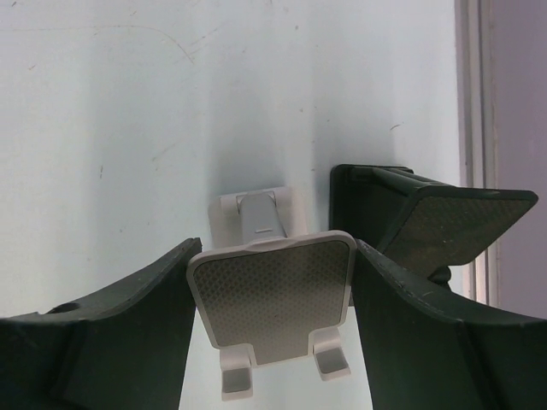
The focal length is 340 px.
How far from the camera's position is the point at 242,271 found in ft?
0.404

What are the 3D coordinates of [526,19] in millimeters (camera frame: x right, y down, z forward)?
(229, -174, 305)

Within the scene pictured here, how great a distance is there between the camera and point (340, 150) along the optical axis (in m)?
0.278

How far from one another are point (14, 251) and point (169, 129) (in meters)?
0.141

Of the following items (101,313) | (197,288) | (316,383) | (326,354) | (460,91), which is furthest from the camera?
(460,91)

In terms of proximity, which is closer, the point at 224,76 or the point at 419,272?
the point at 419,272

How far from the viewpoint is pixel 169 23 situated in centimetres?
25.7

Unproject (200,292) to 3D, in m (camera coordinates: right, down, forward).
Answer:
(-0.029, 0.032, 0.126)

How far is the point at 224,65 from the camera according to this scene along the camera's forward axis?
264mm

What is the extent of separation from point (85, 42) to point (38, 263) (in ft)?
0.549

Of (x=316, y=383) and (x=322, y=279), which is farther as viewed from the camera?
(x=316, y=383)

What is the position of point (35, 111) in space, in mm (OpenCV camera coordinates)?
(-177, -70, 241)

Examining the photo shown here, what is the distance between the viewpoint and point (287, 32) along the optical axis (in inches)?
10.72

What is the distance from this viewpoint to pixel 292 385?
268 mm

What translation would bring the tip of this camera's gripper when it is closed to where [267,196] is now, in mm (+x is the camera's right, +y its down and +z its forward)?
(-6, -24, 87)

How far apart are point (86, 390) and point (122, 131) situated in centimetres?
22.4

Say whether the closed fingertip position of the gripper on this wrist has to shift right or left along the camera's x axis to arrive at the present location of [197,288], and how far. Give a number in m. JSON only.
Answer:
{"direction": "left", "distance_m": 0.028}

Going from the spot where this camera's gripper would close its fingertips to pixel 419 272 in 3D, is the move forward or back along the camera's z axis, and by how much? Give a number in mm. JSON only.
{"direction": "forward", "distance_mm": 57}

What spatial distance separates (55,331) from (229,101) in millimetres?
237

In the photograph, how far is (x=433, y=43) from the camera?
11.54 inches

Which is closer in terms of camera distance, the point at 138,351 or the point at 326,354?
the point at 138,351

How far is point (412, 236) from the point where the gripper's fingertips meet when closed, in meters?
0.078

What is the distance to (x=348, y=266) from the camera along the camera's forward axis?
131mm

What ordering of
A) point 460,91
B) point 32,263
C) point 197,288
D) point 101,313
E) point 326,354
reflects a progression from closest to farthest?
1. point 101,313
2. point 197,288
3. point 326,354
4. point 32,263
5. point 460,91

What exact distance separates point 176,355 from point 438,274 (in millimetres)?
176

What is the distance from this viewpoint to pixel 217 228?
0.243m

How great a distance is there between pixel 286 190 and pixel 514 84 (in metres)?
0.251
